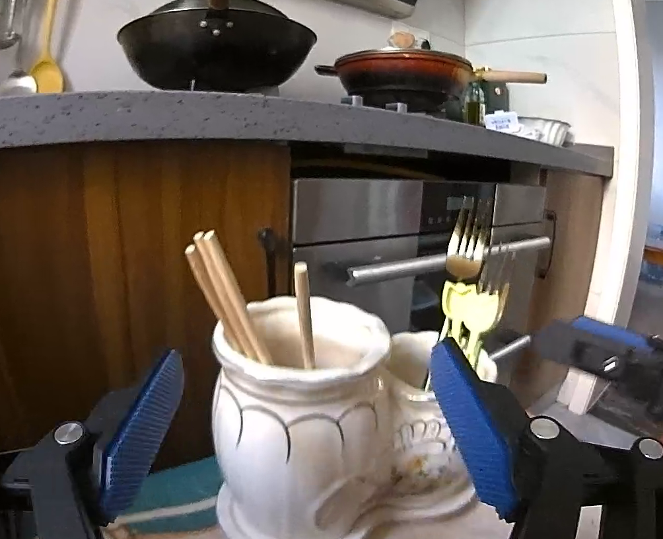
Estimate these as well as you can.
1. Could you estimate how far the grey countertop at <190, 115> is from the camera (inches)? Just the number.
12.9
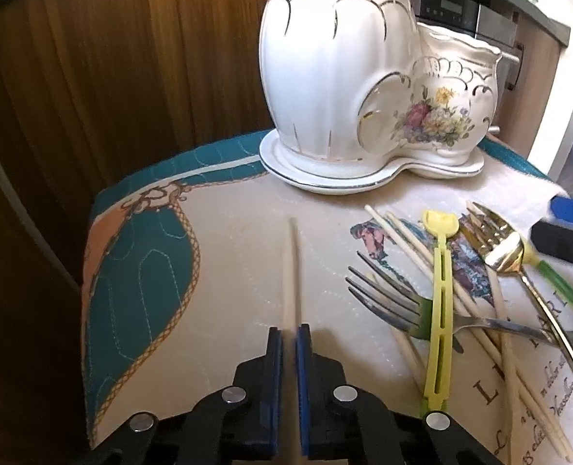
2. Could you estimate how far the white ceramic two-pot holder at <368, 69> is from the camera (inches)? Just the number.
5.0
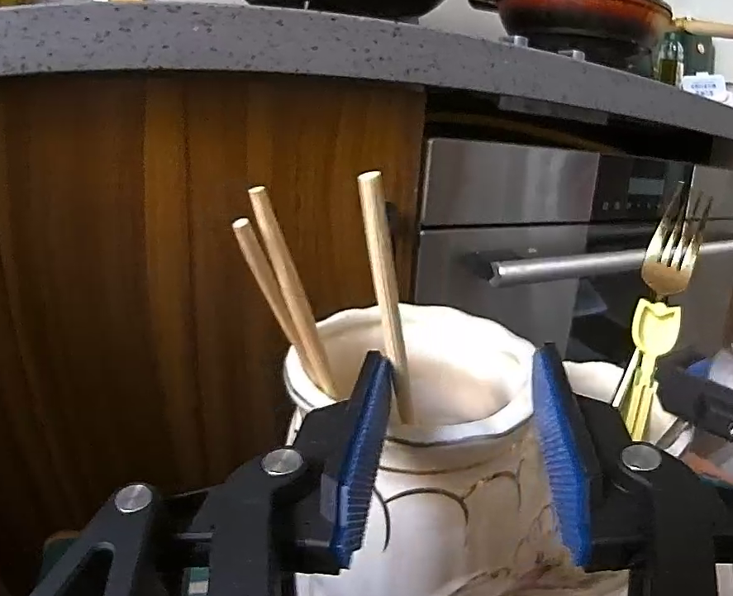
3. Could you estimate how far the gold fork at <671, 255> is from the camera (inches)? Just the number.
9.0
